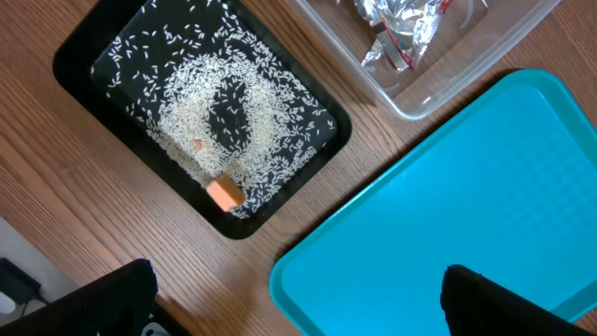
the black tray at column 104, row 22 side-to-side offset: 20.0 cm left
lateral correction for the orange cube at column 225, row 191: Left
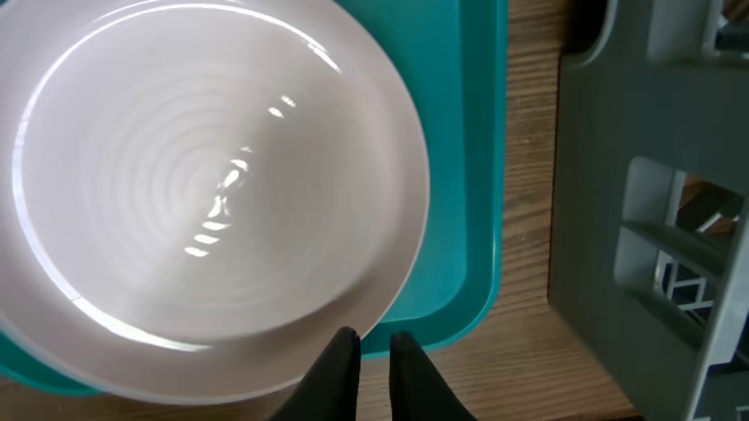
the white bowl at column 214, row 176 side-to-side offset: 8.0 cm left
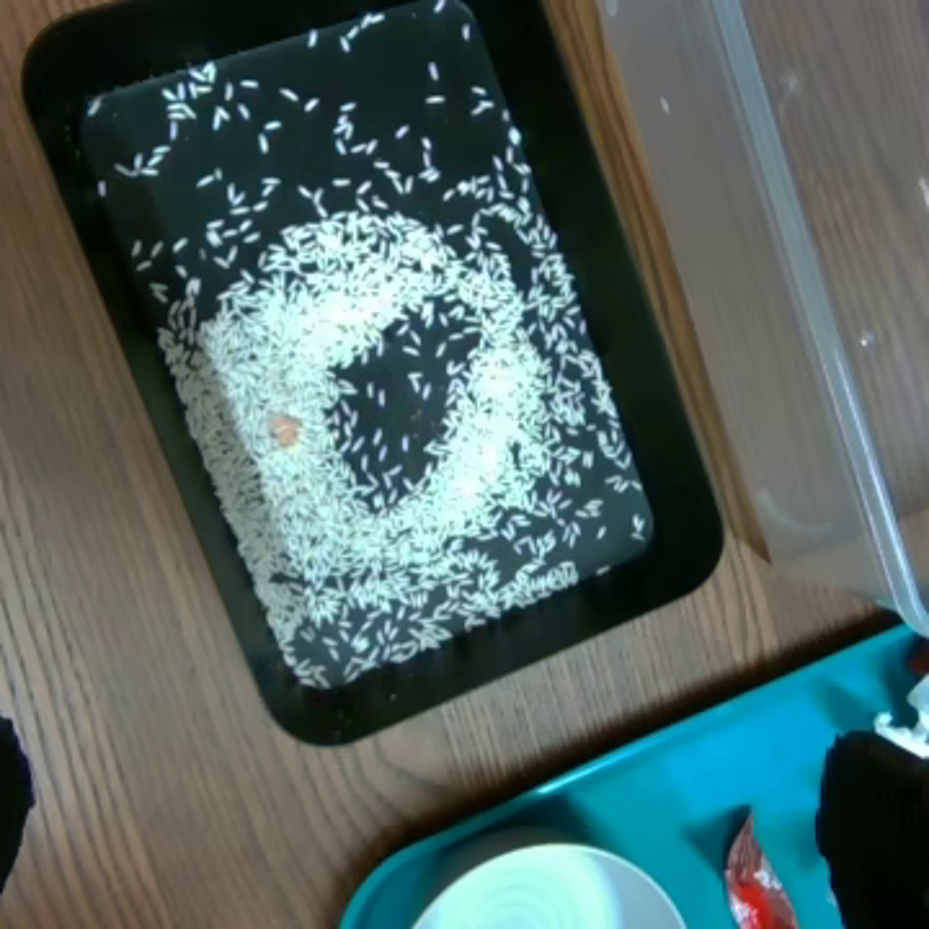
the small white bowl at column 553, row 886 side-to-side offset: 5.5 cm right
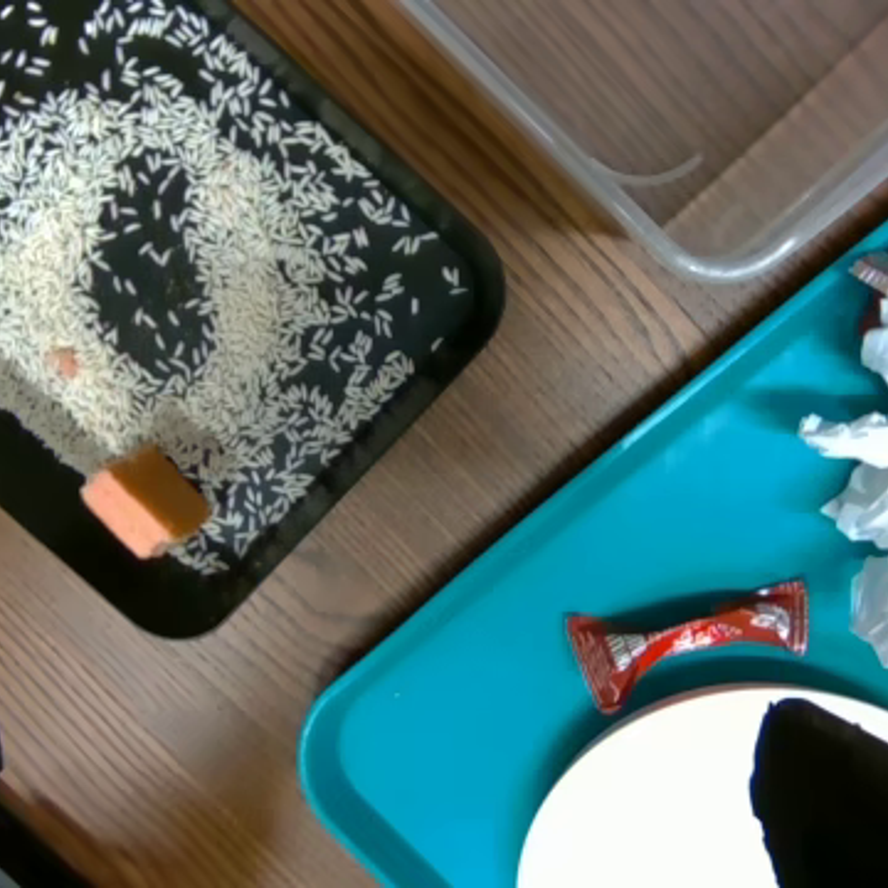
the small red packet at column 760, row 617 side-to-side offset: 14.3 cm right
